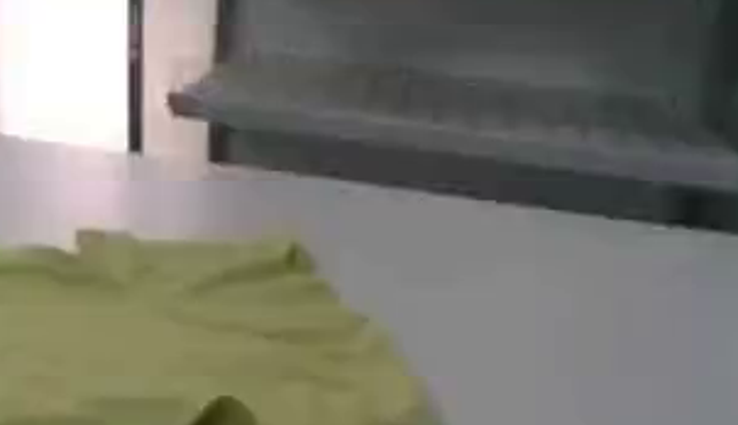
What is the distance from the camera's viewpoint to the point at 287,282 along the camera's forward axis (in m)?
0.500

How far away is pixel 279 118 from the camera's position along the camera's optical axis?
1259 millimetres

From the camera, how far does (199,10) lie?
1.758 meters

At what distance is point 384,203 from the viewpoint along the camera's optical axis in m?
0.684

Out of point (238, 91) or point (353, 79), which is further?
point (353, 79)

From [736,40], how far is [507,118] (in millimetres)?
479

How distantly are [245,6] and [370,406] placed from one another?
1.332 metres

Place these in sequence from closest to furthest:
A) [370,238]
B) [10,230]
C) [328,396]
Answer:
1. [328,396]
2. [10,230]
3. [370,238]

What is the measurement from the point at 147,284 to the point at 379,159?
3.848 feet

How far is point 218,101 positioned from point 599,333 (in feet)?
2.926

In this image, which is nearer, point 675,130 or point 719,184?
point 719,184

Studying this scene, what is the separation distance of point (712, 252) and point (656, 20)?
968 mm

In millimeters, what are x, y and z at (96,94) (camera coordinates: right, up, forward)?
(-657, 283, 1934)

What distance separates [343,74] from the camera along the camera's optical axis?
1500 mm

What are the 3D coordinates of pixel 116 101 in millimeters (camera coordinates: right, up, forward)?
(-609, 264, 1932)

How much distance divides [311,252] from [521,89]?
1047 mm

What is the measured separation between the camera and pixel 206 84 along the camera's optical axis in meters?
1.353

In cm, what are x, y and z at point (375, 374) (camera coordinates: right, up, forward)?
(0.2, -8.2, 40.6)

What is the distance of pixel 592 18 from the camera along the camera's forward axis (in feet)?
5.024

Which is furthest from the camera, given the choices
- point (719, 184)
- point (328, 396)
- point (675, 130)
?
point (675, 130)

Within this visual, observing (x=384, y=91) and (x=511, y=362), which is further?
(x=384, y=91)

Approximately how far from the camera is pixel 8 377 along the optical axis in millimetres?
365

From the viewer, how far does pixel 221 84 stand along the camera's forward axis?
4.473 feet
